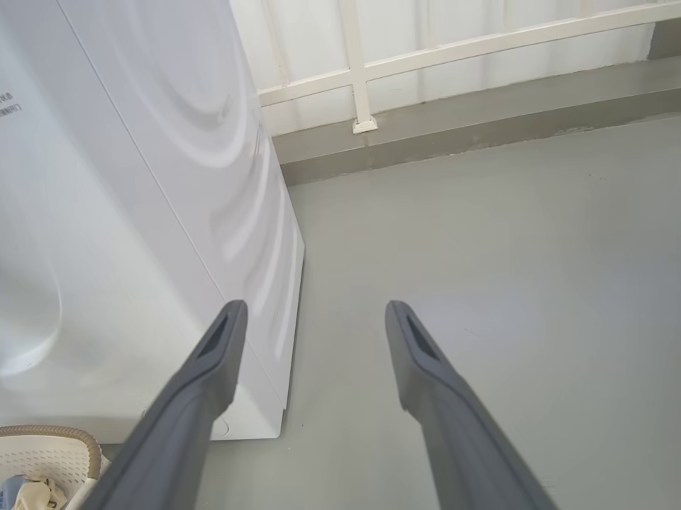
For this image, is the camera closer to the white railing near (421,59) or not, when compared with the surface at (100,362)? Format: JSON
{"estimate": false}
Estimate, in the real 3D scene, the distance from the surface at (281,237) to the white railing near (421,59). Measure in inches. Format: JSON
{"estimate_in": 25.1}
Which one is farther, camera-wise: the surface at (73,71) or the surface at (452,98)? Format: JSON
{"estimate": "surface at (452,98)"}
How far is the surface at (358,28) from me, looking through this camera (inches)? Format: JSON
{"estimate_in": 32.6}
